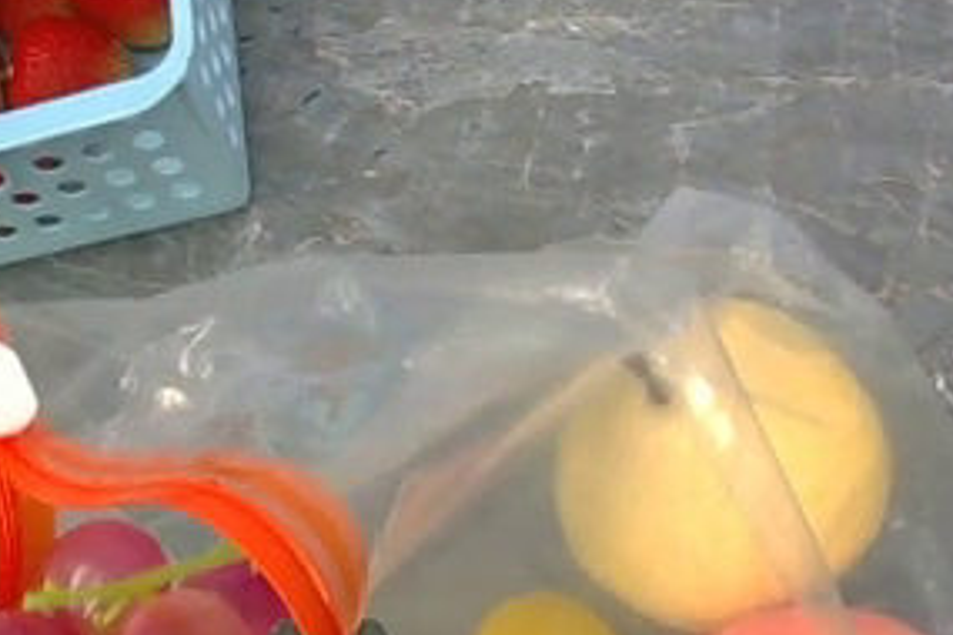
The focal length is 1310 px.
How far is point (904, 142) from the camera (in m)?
0.367
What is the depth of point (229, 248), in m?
0.404
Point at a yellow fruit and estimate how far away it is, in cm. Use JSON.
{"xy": [687, 526], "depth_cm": 32.8}
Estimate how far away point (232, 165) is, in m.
0.384
